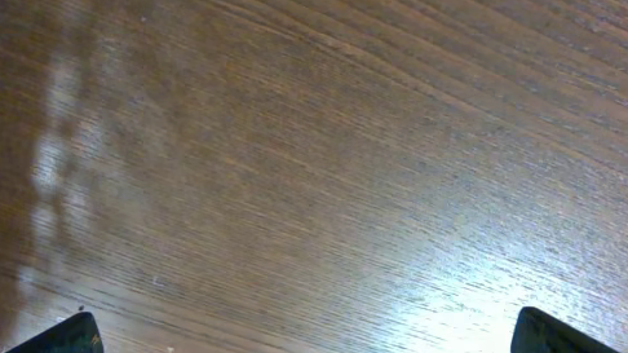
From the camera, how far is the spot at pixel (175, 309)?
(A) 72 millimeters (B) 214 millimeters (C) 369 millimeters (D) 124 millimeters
(B) 214 millimeters
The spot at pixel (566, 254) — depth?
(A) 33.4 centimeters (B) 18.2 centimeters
(B) 18.2 centimeters
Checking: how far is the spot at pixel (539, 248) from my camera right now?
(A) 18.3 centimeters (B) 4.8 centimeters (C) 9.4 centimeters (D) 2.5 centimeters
(A) 18.3 centimeters
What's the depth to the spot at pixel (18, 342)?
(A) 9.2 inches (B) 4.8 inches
(A) 9.2 inches
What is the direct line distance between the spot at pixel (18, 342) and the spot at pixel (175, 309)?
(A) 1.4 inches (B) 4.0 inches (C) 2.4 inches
(B) 4.0 inches
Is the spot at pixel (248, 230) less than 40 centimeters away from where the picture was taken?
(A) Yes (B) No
(A) Yes
